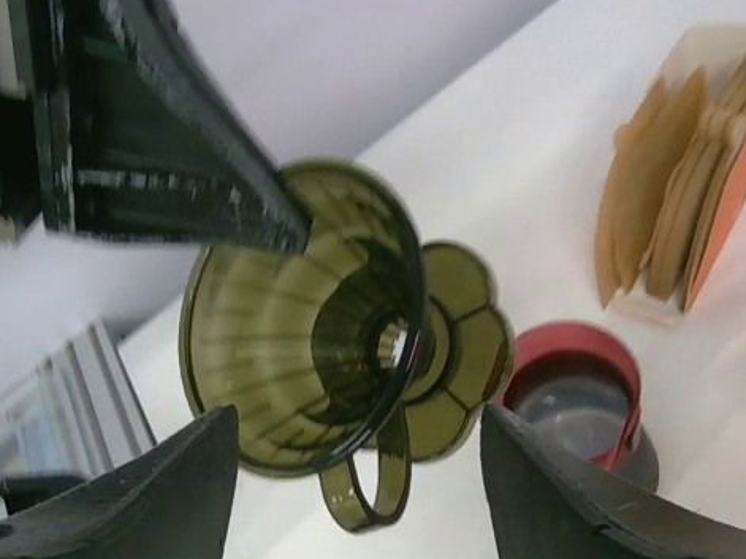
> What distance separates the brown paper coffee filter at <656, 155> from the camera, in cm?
39.6 centimeters.
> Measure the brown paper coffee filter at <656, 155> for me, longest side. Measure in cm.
11.6 centimeters.
